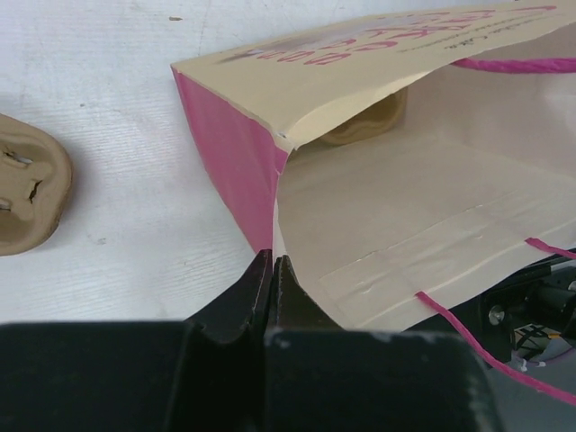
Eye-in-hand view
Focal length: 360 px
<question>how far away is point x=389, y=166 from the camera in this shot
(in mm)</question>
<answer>Somewhere near 317 millimetres.</answer>
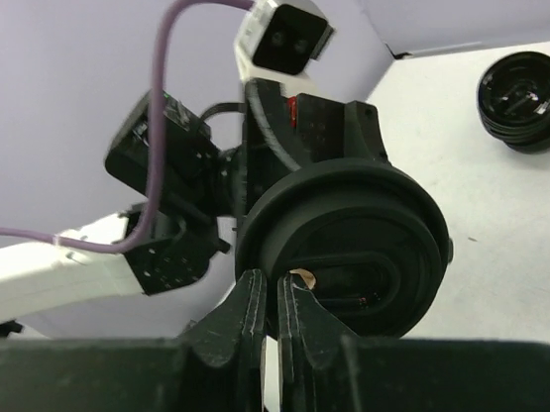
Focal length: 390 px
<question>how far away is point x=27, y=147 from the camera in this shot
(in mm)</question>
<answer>Somewhere near 607 millimetres.</answer>
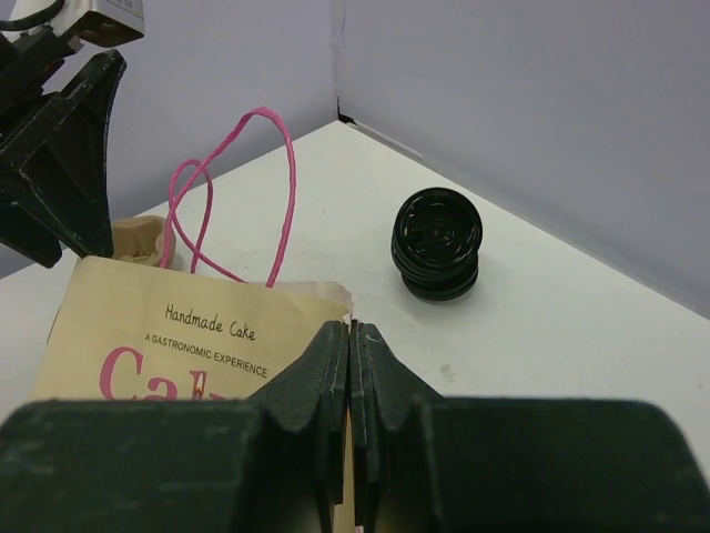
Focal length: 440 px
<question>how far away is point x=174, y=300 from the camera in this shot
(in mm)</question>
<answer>Somewhere near 213 millimetres.</answer>
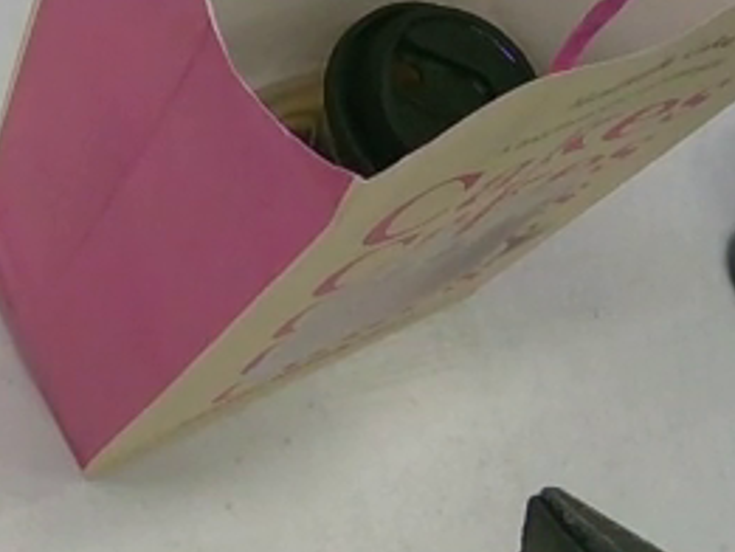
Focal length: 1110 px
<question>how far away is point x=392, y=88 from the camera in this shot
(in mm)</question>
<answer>Somewhere near 401 millimetres.</answer>
